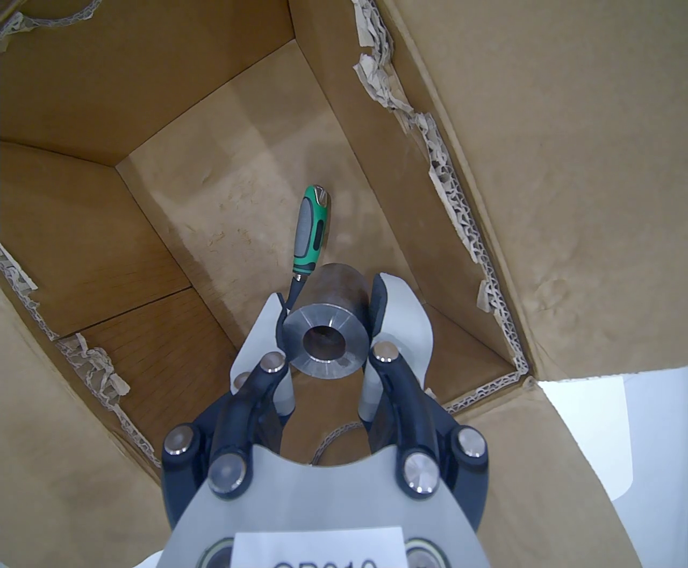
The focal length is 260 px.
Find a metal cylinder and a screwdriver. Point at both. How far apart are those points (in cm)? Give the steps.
Metal cylinder: pixel (325, 330), depth ≈ 11.3 cm
Screwdriver: pixel (312, 224), depth ≈ 24.3 cm
Offset across the image ≈ 7.7 cm
Depth offset = 24.3 − 11.3 = 13.0 cm
Distance = √(offset across the image² + depth offset²) = √(7.7² + 13.0²) = 15.1 cm
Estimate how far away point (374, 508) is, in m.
0.054
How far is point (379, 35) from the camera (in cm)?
10.3
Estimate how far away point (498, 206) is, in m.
0.110
